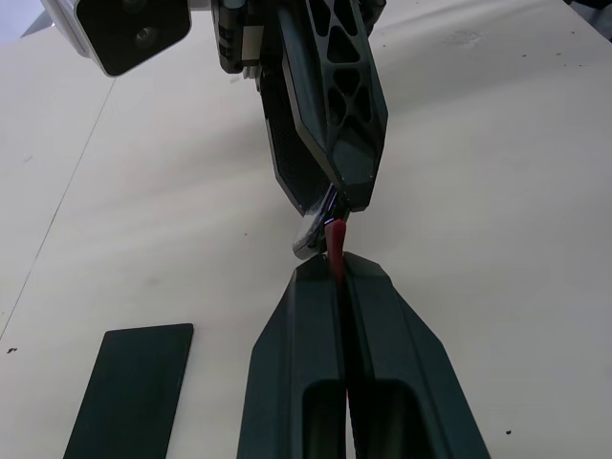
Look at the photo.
> Depth-wise, the surface at <110, 375> or the surface at <325, 120>: which comes first? Answer in JSON.
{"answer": "surface at <325, 120>"}
> Not the pixel distance, the real one: how far is the surface at <110, 375> from the surface at <141, 440>, in inches? Answer in JSON.
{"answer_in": 1.6}
> Do you think the surface at <141, 440> or the surface at <341, 218> is closer to the camera? Answer in JSON.
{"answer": "surface at <341, 218>"}
> what depth is the surface at <413, 14> at
Give it in inches. Answer in JSON.
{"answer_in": 12.0}
> Which is nearer to us in this shot, the surface at <120, 71> or the surface at <221, 204>? Answer in JSON.
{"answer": "surface at <120, 71>"}
> Please determine how far apart the surface at <221, 204> and the surface at <413, 14> are. Give it in inches. Answer in JSON.
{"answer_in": 9.0}
